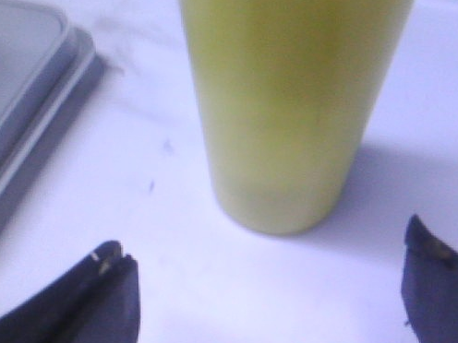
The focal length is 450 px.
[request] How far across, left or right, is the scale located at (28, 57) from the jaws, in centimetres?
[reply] left 11.6 cm
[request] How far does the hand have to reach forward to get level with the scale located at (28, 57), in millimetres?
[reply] approximately 125 mm
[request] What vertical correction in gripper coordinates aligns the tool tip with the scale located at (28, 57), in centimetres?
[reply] up 3.3 cm
